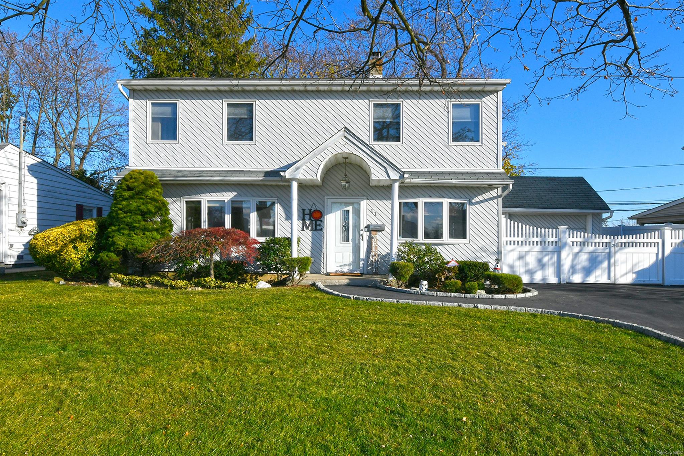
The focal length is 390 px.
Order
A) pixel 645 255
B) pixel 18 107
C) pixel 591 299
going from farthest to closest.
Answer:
pixel 18 107, pixel 645 255, pixel 591 299

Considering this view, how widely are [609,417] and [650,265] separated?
395 inches

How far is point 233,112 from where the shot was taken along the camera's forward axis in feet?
39.1

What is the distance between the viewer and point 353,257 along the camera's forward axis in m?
11.6

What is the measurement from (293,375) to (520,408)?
226 cm

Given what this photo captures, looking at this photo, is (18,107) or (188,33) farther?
(18,107)

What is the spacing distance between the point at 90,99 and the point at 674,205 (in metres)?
29.7

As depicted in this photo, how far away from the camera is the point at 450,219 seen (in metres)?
11.5

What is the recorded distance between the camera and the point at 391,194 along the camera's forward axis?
437 inches

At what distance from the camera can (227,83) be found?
37.9ft

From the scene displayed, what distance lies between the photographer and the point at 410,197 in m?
11.5

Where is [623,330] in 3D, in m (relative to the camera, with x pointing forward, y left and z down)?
(6.16, -4.42, 1.60)

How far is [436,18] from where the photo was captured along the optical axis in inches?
205

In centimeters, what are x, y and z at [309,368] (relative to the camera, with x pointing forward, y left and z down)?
(443, 37, 159)

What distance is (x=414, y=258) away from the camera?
10578 mm

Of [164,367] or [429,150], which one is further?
[429,150]

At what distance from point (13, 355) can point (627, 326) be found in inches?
337

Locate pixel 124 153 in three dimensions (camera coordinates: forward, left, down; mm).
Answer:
(24516, 13572, -4625)

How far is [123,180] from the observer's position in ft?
33.5

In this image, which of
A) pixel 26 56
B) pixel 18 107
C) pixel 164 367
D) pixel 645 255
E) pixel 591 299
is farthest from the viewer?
pixel 18 107

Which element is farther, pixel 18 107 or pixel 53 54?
pixel 18 107

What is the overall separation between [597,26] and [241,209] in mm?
9293

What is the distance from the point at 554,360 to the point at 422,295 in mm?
4056
